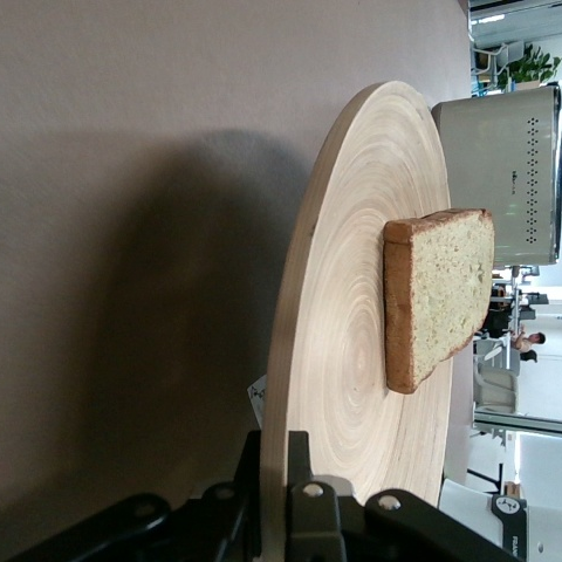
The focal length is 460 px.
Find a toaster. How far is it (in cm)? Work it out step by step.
Pixel: (508, 176)
Endpoints: (495, 95), (522, 264)
Apparent span = √((522 − 495)² + (264 − 95)²) = 171 px
Real span ≈ 23.5 cm
Depth = focal length × real span / apparent span = 460 × 23.5 / 171 = 63.2 cm
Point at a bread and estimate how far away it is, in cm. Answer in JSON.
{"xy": [439, 293], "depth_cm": 29.2}
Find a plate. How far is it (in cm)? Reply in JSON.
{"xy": [351, 269], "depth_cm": 23.4}
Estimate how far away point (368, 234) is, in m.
0.25
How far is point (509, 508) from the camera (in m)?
0.75
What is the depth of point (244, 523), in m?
0.12
